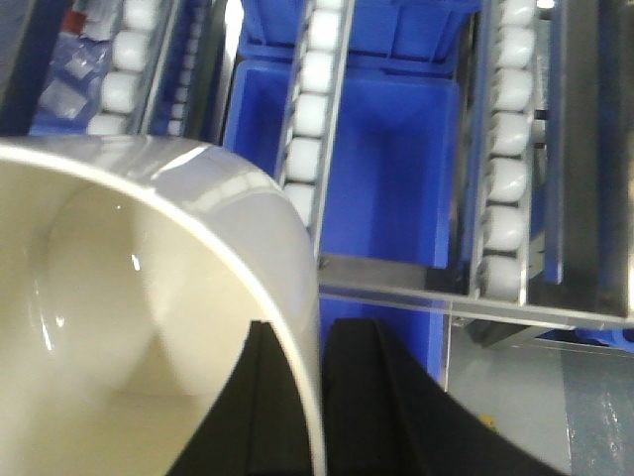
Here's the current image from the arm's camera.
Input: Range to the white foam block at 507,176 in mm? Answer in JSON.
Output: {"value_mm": 347}
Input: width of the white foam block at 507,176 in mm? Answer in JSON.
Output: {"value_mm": 27}
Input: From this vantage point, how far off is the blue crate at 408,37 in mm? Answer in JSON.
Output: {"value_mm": 721}
